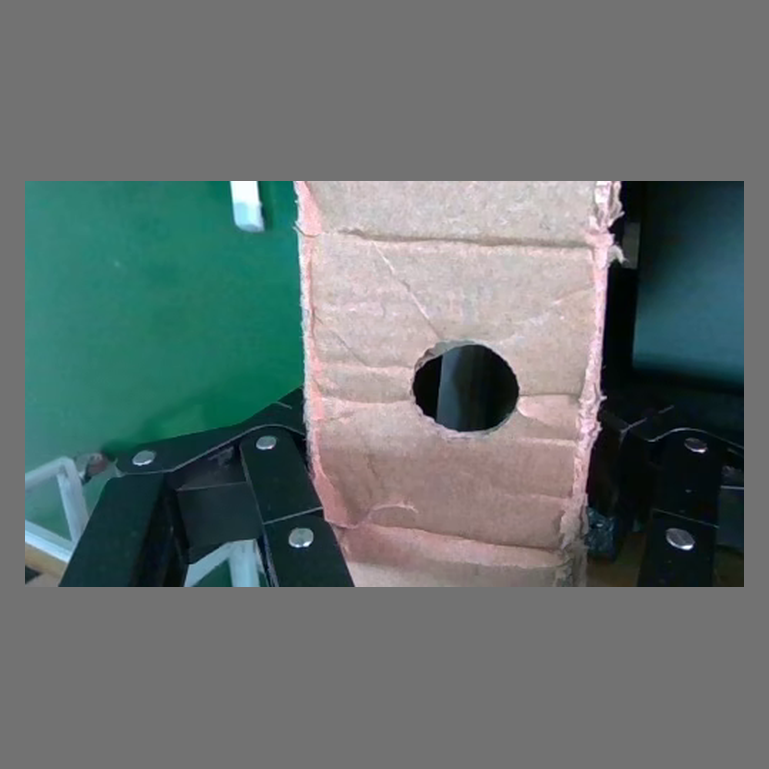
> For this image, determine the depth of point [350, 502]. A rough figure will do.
Roughly 5 inches from the viewpoint.
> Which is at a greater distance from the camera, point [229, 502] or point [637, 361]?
Point [637, 361], I'd say.
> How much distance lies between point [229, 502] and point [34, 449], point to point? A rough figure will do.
Approximately 93 inches.
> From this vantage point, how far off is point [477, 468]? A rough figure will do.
5 inches.
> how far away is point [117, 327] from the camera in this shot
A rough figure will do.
I'd estimate 66 inches.
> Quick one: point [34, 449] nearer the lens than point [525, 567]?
No.
